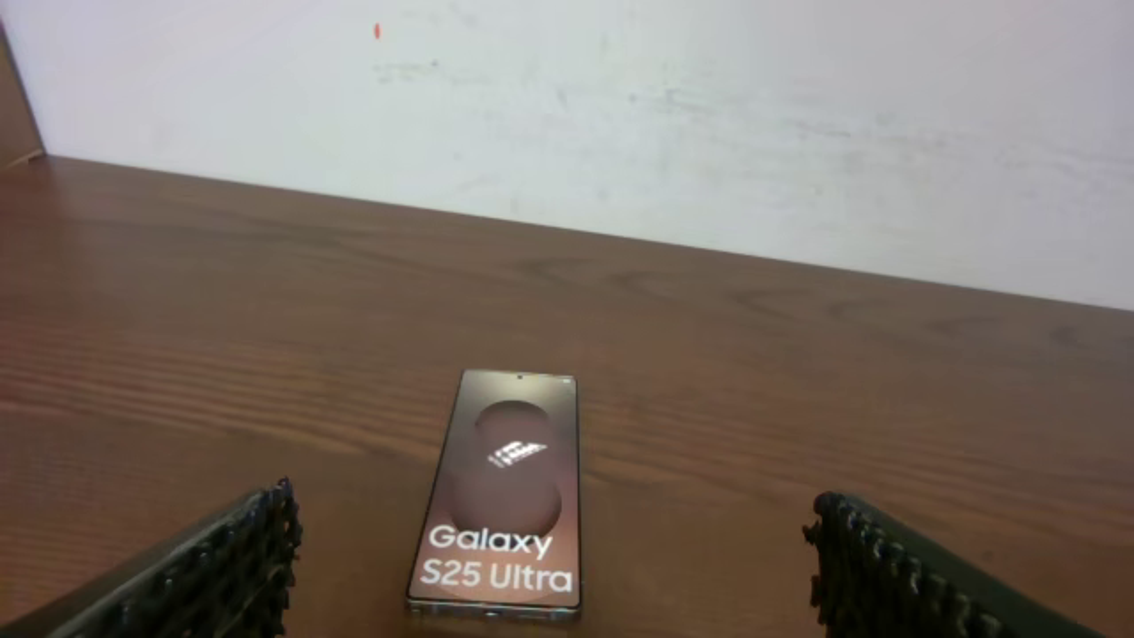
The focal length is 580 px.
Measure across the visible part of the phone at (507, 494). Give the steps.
Real span ≈ 7.4 cm
Opposite edges: (433, 490), (578, 498)
Span in the image = sqrt((578 - 433)^2 + (498 - 490)^2) = 145 px
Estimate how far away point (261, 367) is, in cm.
35.9
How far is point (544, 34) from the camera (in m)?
0.511
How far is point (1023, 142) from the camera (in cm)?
56.2
